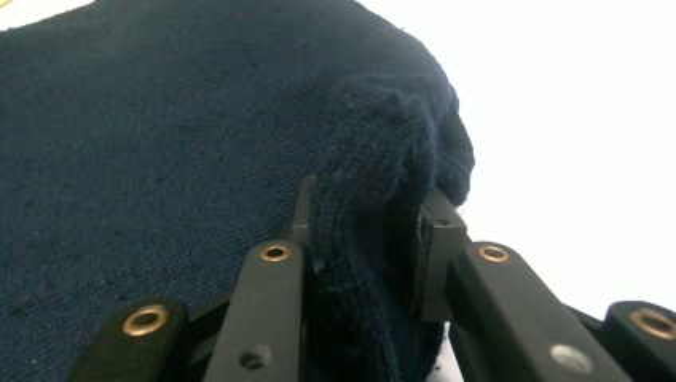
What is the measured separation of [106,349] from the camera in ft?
0.171

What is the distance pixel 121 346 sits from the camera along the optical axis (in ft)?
0.173

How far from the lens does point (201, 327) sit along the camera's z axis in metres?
0.064

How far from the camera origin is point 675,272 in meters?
0.118

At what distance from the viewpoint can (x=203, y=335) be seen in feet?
0.209

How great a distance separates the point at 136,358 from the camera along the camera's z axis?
0.050 m
